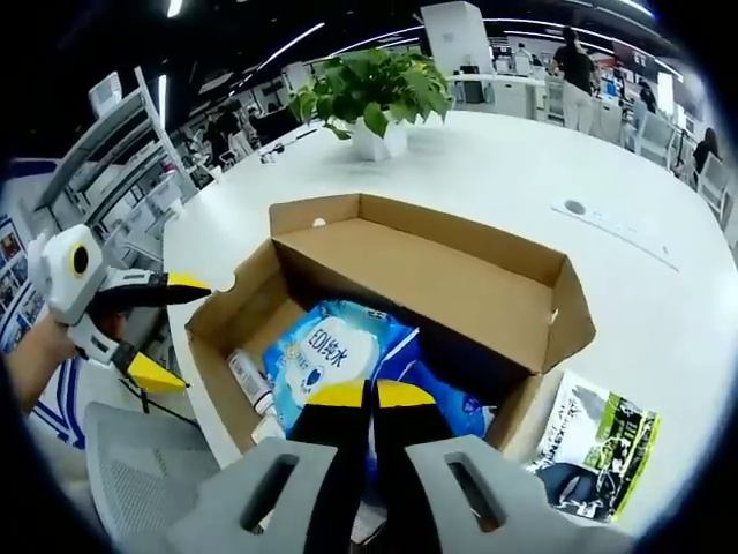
Taking depth into account, what's the distance between the point at (414, 275) and the plain brown cardboard shoe box at (438, 284)? (Unit: millimetres) A rough figure will do.
Answer: 23 mm.
Which has the lower depth value, the point at (257, 106) or the green leafy plant at (371, 87)?
Answer: The green leafy plant at (371, 87).
Tell me the distance from the viewpoint to the point at (567, 227). (Unit: millimetres) A rough figure will do.
Answer: 268 mm.
